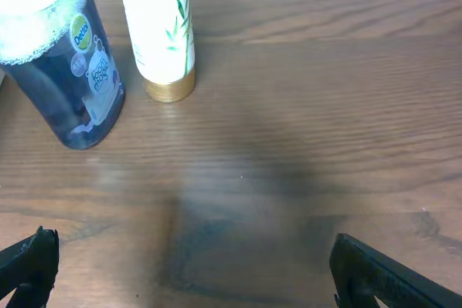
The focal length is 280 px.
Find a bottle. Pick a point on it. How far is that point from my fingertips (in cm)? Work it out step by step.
Where the fingertips would meet: at (192, 254), depth: about 9.5 cm
Bottle: at (44, 42), depth: about 15.1 cm
Forward = object depth - fingertip depth = 15.1 - 9.5 = 5.6 cm
Right of the fingertips: about -8.1 cm
Down from the fingertips: about -9.5 cm
Straight-line distance = sqrt(forward^2 + right^2 + down^2) = sqrt(5.6^2 + (-8.1)^2 + (-9.5)^2) = 13.7 cm
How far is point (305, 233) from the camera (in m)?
0.18
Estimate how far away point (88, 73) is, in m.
0.18
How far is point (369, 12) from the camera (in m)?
0.29
